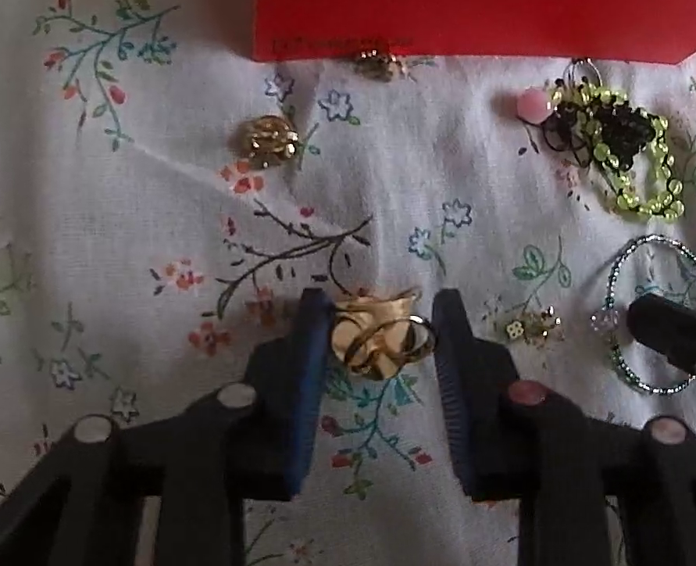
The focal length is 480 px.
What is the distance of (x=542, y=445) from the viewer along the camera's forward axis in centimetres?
6.9

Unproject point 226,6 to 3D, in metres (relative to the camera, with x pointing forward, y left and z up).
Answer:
(0.120, 0.037, 0.079)

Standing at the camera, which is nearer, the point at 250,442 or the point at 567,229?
the point at 250,442

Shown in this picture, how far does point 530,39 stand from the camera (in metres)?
0.13

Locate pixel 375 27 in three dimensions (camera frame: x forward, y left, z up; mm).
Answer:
(115, -7, 68)

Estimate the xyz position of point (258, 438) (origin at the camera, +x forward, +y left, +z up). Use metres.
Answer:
(0.078, 0.015, -0.027)

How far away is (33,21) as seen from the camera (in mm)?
106

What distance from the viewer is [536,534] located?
0.05 metres

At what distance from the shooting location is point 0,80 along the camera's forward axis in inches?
4.24

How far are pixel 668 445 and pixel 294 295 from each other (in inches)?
3.68

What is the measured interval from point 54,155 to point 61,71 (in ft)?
0.08

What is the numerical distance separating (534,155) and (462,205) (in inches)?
1.25

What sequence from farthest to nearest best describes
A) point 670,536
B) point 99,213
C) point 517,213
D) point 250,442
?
point 517,213 → point 99,213 → point 250,442 → point 670,536

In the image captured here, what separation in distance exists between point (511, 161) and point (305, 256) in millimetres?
70

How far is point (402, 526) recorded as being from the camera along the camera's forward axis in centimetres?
12.4

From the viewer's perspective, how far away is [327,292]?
0.416 ft

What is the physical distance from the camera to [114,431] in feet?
0.24

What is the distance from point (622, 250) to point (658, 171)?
0.04 meters

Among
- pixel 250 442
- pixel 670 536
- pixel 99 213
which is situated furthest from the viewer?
pixel 99 213

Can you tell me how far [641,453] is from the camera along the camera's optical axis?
66mm

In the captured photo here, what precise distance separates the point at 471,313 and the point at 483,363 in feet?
0.15

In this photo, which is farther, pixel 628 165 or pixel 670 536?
pixel 628 165

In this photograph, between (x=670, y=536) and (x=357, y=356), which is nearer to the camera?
(x=670, y=536)
